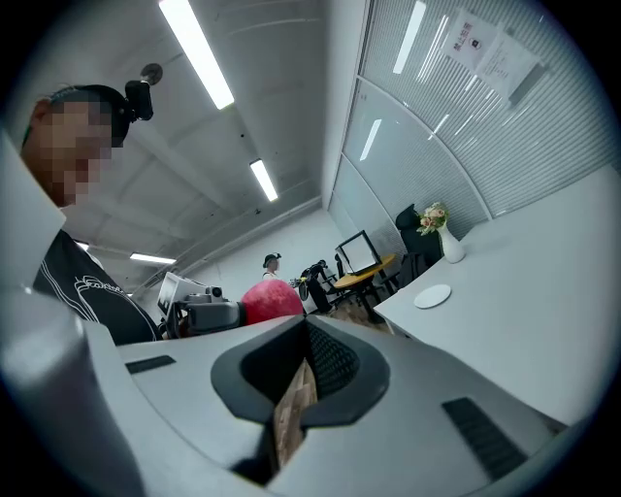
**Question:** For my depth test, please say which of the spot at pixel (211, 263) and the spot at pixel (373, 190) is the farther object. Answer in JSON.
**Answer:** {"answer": "spot at pixel (211, 263)"}

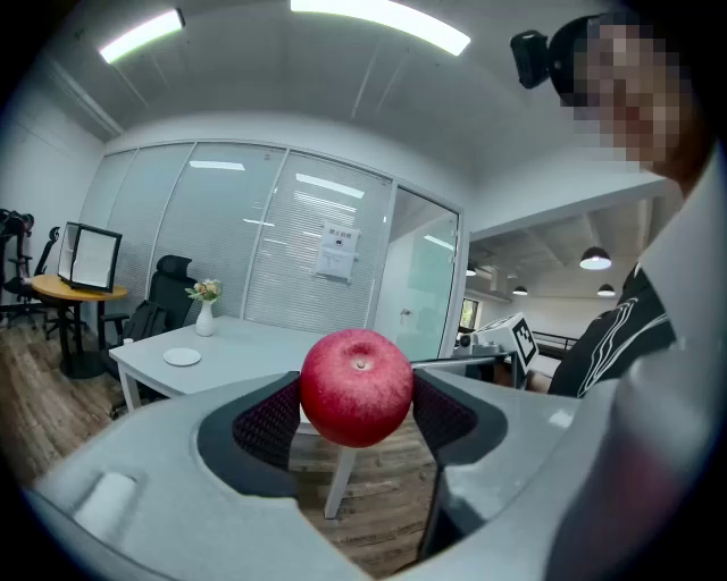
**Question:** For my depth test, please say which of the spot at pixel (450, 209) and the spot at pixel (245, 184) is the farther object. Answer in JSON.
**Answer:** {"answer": "spot at pixel (450, 209)"}

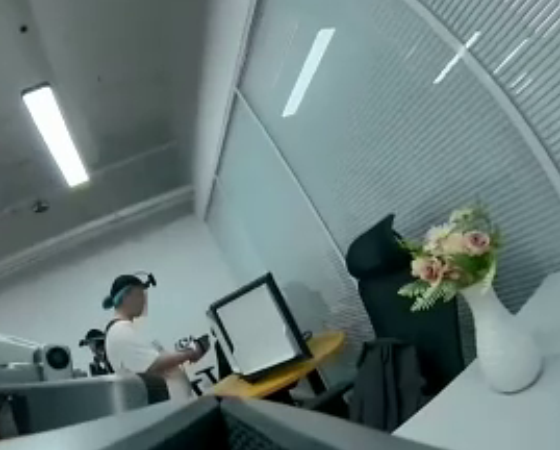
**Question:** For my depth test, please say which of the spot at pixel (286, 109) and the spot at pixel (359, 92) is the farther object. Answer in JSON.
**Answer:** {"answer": "spot at pixel (286, 109)"}

